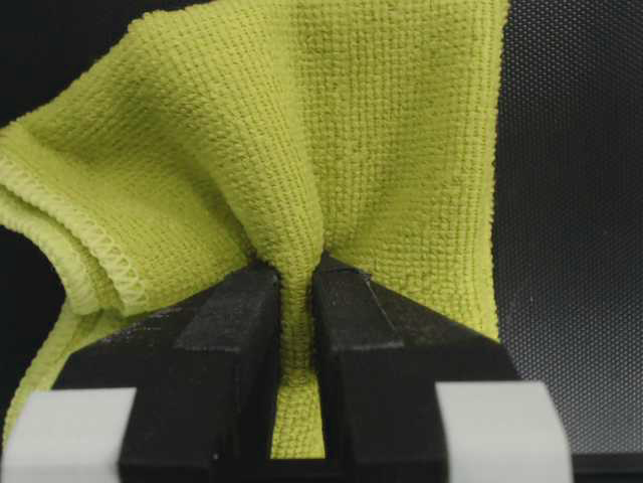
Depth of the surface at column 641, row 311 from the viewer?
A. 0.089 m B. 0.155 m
B
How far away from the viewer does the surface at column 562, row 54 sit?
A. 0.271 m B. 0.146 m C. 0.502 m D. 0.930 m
B
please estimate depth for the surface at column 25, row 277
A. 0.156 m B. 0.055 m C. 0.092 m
A
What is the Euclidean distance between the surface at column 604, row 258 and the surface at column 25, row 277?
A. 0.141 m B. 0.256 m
A
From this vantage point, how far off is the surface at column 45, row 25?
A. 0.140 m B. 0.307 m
A
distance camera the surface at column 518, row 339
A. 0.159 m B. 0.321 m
A
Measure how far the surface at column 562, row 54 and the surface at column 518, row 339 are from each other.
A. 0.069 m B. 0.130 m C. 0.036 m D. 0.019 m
A
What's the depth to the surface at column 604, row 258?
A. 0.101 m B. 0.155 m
B
